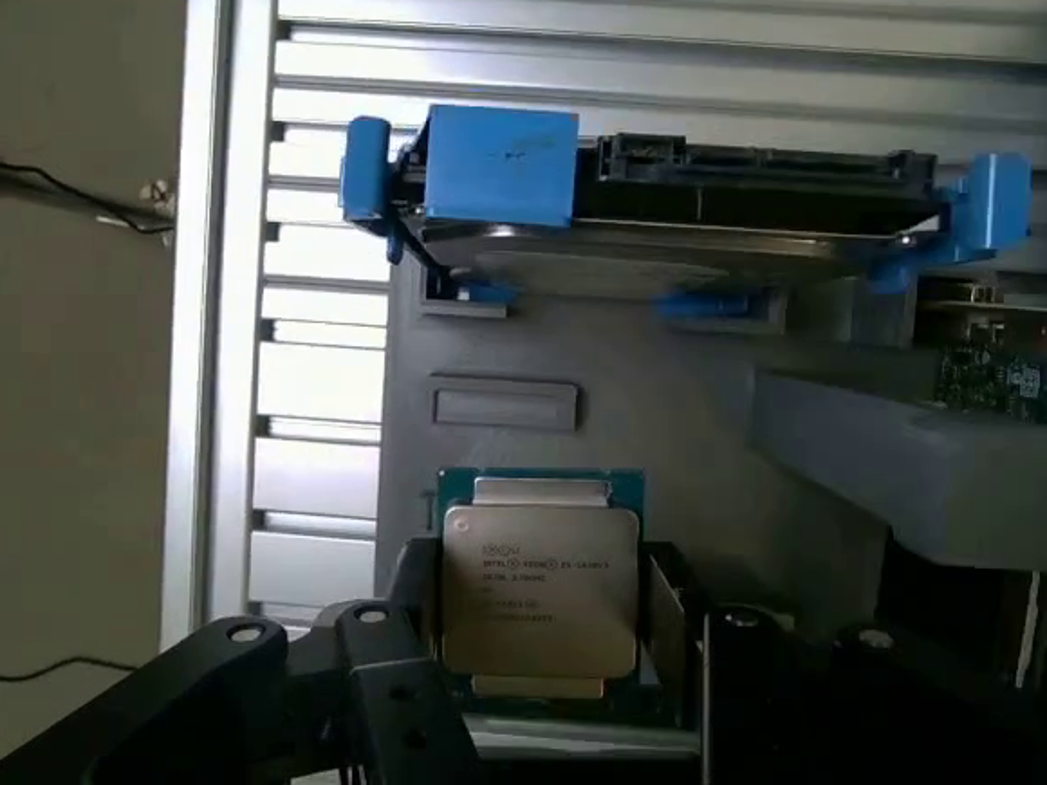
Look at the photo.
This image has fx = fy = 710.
<question>Grasp planning: width of the cpu (inches)?</question>
<answer>1.5 in.</answer>
<question>distance from camera to the grey holder (inches)?</question>
<answer>10.7 in.</answer>
<question>Please compute the straight-line distance between the grey holder at (x=701, y=388) and the cpu at (x=540, y=578). Answer in inches.</question>
<answer>6.1 in.</answer>
